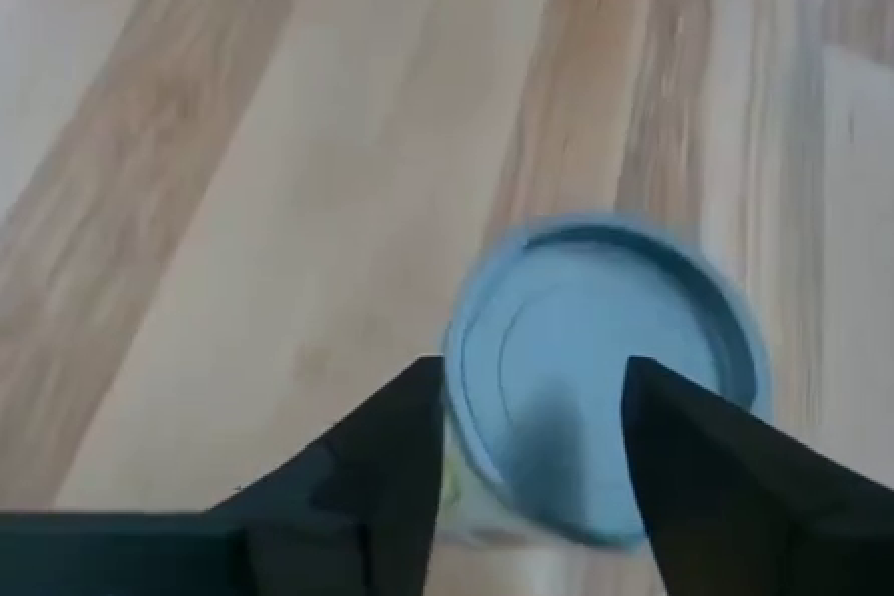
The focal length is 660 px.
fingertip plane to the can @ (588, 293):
2.1 centimetres
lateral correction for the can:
Right
